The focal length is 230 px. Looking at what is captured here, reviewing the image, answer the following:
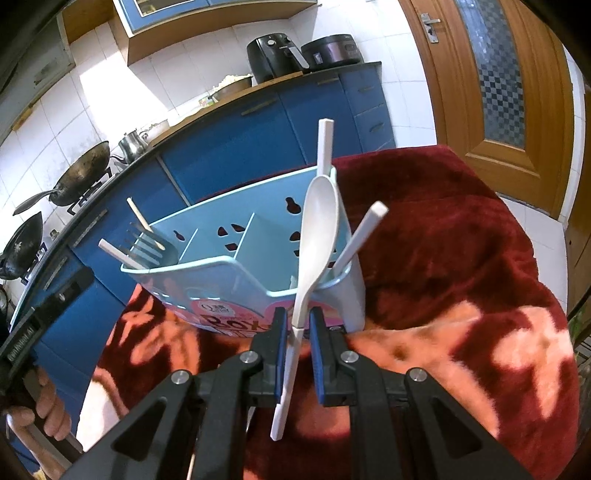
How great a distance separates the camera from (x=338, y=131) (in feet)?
2.96

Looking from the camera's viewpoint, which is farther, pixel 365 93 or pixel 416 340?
pixel 365 93

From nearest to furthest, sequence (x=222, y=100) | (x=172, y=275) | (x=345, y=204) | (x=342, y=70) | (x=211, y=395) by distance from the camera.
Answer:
(x=211, y=395), (x=172, y=275), (x=345, y=204), (x=222, y=100), (x=342, y=70)

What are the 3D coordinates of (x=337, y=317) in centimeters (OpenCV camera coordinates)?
(2.8, 4.1, 14.6)

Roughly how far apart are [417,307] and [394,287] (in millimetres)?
28

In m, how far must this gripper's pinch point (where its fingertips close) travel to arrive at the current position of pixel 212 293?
0.06

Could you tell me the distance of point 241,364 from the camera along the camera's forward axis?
7.7 centimetres

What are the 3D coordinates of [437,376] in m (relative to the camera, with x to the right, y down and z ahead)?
(0.090, 0.077, 0.109)

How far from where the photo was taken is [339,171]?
352 mm

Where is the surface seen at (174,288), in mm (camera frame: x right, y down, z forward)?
(-85, 22, 141)

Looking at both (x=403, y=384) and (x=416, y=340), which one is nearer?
(x=403, y=384)

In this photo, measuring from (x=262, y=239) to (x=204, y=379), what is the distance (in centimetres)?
11.2

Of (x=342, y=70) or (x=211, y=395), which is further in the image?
(x=342, y=70)

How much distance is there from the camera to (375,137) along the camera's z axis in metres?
1.09

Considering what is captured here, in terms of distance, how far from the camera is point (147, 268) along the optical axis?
187 millimetres

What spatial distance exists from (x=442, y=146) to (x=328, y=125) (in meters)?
0.34

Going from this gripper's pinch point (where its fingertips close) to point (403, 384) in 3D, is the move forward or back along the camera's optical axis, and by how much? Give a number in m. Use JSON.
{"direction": "back", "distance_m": 0.062}

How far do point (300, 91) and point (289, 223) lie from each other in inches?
32.40

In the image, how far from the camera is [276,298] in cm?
12.7

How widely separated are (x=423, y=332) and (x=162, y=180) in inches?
26.87

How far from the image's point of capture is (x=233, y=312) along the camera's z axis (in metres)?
0.15

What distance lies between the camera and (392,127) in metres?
1.16

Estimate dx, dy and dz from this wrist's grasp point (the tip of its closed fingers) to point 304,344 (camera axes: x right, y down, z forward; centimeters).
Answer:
(0.6, 3.2, 3.9)

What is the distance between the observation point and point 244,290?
0.12 metres

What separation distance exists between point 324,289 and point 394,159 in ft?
0.98

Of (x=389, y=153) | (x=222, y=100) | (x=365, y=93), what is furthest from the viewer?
(x=365, y=93)

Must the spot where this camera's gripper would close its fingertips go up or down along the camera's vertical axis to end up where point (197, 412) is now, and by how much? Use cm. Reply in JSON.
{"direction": "down", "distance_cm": 1.9}
